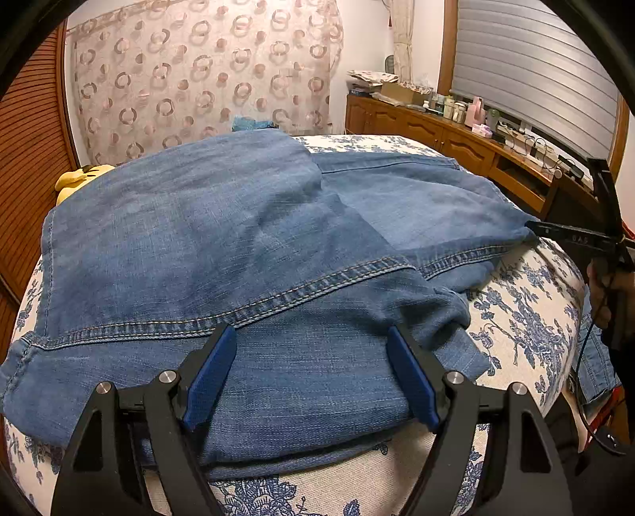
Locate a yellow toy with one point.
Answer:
(74,179)

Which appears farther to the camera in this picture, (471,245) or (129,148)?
(129,148)

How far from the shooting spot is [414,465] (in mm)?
74

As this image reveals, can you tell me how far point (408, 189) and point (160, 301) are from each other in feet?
0.80

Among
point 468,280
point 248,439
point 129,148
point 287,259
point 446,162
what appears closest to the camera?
point 248,439

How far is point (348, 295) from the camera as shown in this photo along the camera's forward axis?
108 millimetres

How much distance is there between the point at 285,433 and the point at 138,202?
18.7cm

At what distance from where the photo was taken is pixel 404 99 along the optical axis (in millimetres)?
1361

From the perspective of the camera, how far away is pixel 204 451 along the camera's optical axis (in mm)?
64

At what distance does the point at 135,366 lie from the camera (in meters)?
0.08

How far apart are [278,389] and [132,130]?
2.10 metres

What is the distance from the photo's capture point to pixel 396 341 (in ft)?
0.31

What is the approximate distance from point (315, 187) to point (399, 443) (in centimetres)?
17.3

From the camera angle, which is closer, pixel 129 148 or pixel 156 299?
pixel 156 299

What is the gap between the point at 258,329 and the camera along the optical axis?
0.336ft

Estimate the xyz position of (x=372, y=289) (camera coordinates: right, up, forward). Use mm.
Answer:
(28, -10, 110)

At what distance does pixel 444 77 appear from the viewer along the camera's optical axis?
123.9 centimetres

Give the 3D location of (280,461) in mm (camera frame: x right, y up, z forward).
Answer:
(-12, -76, 73)
